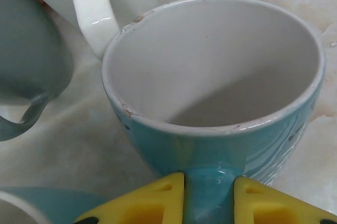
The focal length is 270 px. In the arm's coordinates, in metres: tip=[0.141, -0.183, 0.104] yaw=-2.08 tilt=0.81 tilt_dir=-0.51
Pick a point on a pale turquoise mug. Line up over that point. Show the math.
Pale turquoise mug: pixel (211, 62)
Spot straight below the gripper: (209, 190)
Offset right in the picture ≈ 0.002 m
Offset up in the picture ≈ 0.065 m
Picture right, in the arm's axes = (cos(yaw), sin(yaw)) = (cos(-2.08), sin(-2.08)) = (-0.487, -0.873)
Picture up, in the arm's axes = (-sin(yaw), cos(yaw)) = (0.873, -0.487)
Move = offset right × picture right + offset up × picture up = 0.002 × (-0.487, -0.873) + 0.065 × (0.873, -0.487) = (0.056, -0.033) m
New position = tip + move = (0.141, -0.183) + (0.056, -0.033) = (0.197, -0.216) m
Length of the move = √(0.056² + (-0.033)²) = 0.065 m
Lined up already (within 0.02 m)? 0.065 ≥ 0.02, so no
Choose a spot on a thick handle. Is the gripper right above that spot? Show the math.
Thick handle: pixel (94, 4)
Spot straight below the gripper: (209, 190)
Offset right in the picture ≈ -0.048 m
Offset up in the picture ≈ 0.073 m
Picture right, in the arm's axes = (cos(yaw), sin(yaw)) = (cos(-2.08), sin(-2.08)) = (-0.487, -0.873)
Picture up, in the arm's axes = (-sin(yaw), cos(yaw)) = (0.873, -0.487)
Move = offset right × picture right + offset up × picture up = -0.048 × (-0.487, -0.873) + 0.073 × (0.873, -0.487) = (0.087, 0.006) m
New position = tip + move = (0.141, -0.183) + (0.087, 0.006) = (0.228, -0.177) m
Length of the move = √(0.087² + 0.006²) = 0.087 m
Lined up (within 0.02 m)? 0.087 ≥ 0.02, so no
